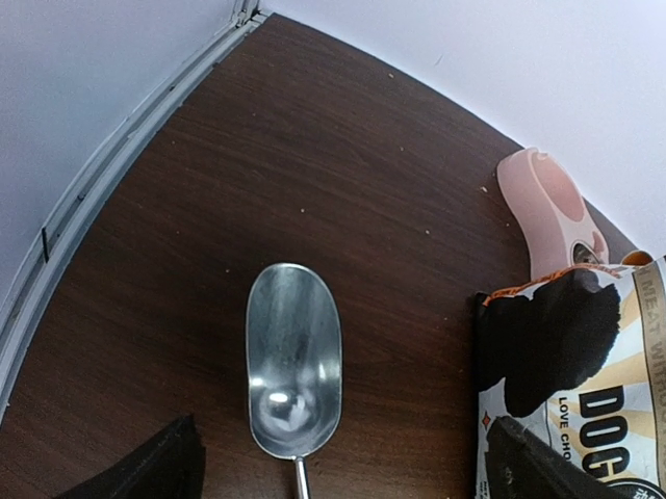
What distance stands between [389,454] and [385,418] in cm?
2.9

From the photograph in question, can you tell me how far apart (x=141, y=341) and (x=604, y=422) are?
286 millimetres

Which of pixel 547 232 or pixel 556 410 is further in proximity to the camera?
pixel 547 232

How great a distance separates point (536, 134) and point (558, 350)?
50.7 centimetres

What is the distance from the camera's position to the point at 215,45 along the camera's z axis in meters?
0.38

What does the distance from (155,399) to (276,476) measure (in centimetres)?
9.3

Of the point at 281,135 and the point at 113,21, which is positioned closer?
the point at 113,21

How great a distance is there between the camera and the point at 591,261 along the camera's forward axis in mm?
387

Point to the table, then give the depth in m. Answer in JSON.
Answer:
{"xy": [313, 156], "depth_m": 0.328}

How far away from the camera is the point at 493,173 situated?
456mm

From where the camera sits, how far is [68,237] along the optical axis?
0.21 meters

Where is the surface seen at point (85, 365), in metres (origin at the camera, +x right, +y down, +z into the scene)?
(-0.166, 0.068, 0.178)

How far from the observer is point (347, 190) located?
0.33 meters

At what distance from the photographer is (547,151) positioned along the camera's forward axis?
0.56m

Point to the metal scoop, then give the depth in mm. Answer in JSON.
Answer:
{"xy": [293, 364], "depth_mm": 200}

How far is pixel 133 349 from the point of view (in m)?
0.20

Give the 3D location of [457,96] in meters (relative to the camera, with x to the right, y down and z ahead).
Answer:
(0.193, -0.275, 0.522)

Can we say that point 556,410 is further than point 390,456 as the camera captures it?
No

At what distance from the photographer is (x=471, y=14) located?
0.40 metres
